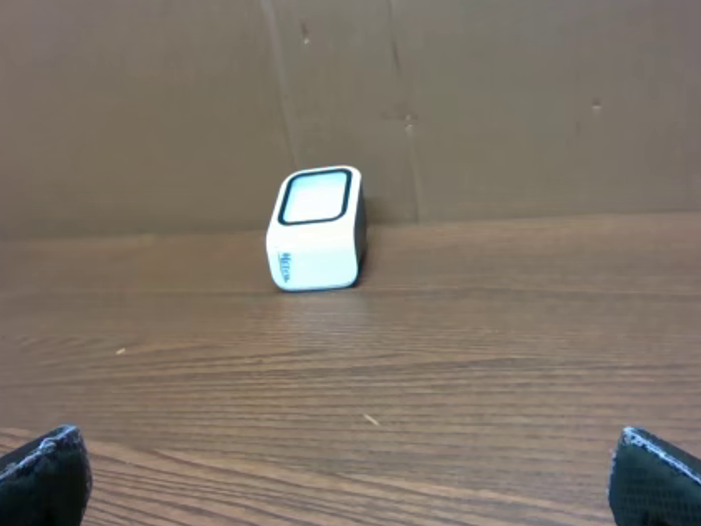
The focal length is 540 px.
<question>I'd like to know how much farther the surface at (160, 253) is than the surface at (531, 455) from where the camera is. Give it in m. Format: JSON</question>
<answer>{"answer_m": 0.394}</answer>
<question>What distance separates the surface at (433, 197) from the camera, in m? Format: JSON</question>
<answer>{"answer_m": 0.635}</answer>
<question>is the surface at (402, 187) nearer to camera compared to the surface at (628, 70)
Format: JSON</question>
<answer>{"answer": false}</answer>
